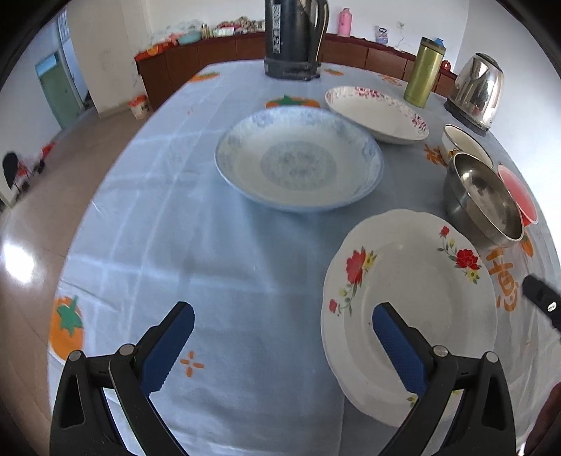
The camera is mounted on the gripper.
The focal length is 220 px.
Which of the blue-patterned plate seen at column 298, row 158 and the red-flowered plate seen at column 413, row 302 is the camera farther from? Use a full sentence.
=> As for the blue-patterned plate seen at column 298, row 158 and the red-flowered plate seen at column 413, row 302, the farther away is the blue-patterned plate.
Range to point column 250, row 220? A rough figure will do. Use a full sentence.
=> The picture puts point column 250, row 220 at a depth of 8 inches.
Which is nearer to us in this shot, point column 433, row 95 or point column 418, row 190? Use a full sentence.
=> In this photo, of point column 433, row 95 and point column 418, row 190, the one closer to the camera is point column 418, row 190.
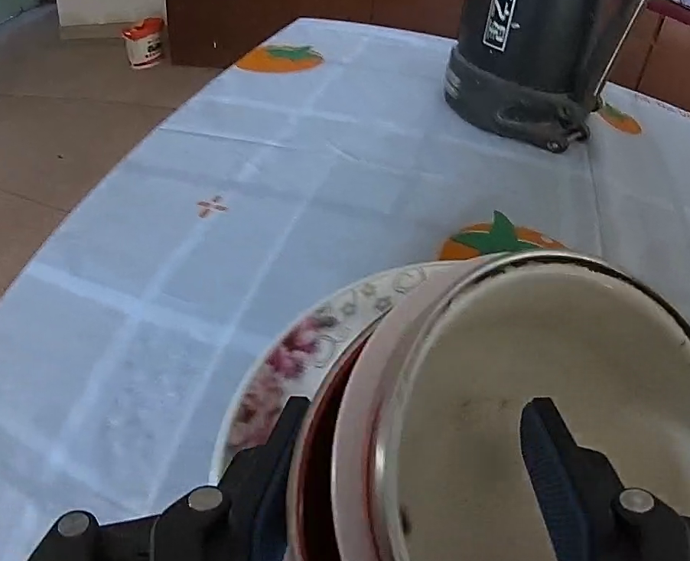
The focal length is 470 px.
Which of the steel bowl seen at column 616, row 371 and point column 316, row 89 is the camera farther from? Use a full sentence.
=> As for the steel bowl seen at column 616, row 371 and point column 316, row 89, the farther away is point column 316, row 89.
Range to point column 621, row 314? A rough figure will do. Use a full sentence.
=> The picture puts point column 621, row 314 at a depth of 4 inches.
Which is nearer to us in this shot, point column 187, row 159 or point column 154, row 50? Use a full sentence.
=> In this photo, of point column 187, row 159 and point column 154, row 50, the one closer to the camera is point column 187, row 159.
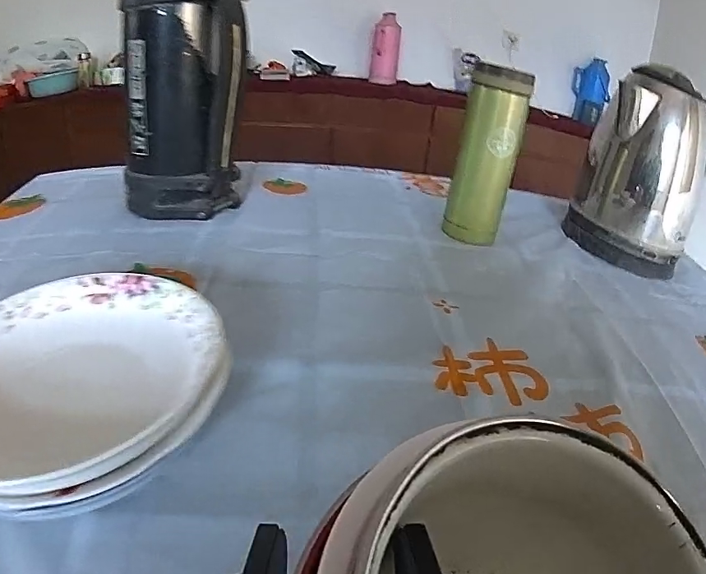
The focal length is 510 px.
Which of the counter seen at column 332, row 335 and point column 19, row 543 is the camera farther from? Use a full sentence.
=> As for the counter seen at column 332, row 335 and point column 19, row 543, the farther away is the counter seen at column 332, row 335.
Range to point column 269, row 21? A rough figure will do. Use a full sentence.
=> The picture puts point column 269, row 21 at a depth of 88 inches.
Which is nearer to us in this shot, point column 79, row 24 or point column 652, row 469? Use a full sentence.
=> In this photo, of point column 79, row 24 and point column 652, row 469, the one closer to the camera is point column 652, row 469.
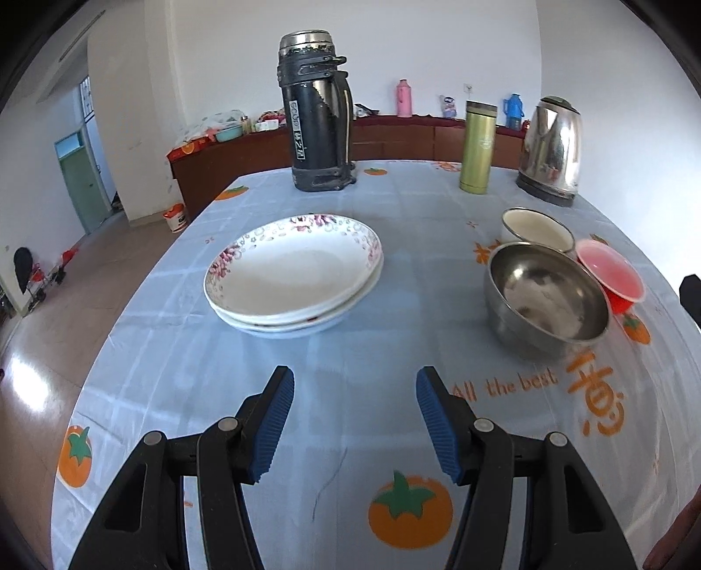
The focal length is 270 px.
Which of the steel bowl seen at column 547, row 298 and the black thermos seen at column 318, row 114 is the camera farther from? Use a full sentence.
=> As for the steel bowl seen at column 547, row 298 and the black thermos seen at column 318, row 114, the farther away is the black thermos.
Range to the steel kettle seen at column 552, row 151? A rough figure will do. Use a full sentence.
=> The picture puts the steel kettle seen at column 552, row 151 at a depth of 16 inches.
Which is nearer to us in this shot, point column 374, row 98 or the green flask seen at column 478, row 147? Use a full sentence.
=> In this photo, of point column 374, row 98 and the green flask seen at column 478, row 147, the one closer to the camera is the green flask seen at column 478, row 147.
